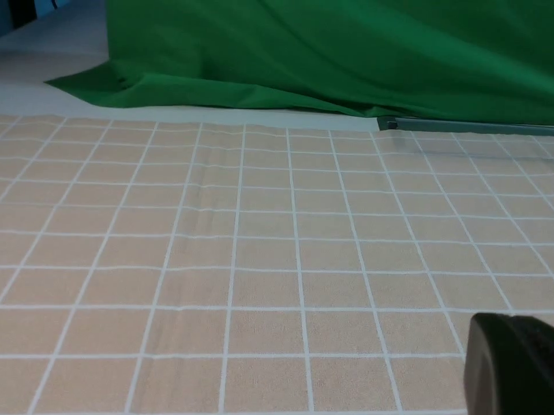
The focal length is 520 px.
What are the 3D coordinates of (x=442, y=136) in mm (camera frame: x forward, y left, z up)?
(586, -189, 82)

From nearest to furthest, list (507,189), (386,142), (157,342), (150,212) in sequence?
1. (157,342)
2. (150,212)
3. (507,189)
4. (386,142)

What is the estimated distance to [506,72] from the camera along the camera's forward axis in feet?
1.992

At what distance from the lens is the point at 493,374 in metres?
0.091

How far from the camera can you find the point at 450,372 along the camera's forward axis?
296mm

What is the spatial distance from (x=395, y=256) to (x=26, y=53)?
0.622 m

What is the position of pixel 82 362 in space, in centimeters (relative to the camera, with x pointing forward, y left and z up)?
(29.4, 10.6, -8.5)

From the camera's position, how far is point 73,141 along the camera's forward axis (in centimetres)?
52.8

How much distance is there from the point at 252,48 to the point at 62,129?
8.88 inches

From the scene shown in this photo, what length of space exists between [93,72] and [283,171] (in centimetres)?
31.3

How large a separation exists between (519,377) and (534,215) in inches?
16.12

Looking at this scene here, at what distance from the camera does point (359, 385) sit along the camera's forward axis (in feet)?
0.938

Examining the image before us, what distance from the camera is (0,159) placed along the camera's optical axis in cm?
49.1

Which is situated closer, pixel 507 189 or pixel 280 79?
pixel 507 189

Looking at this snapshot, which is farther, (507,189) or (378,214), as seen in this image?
(507,189)

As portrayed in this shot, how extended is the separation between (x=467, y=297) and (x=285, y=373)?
0.472 ft

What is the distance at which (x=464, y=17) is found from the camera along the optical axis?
1.924ft

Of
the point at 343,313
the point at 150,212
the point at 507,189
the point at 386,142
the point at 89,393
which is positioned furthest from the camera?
the point at 386,142

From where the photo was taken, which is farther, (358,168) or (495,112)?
(495,112)

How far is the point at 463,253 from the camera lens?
0.396 m

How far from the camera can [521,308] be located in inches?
13.62

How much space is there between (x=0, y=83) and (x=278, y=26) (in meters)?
0.341

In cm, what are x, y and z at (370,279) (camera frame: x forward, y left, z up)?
(36.5, -6.6, -5.1)
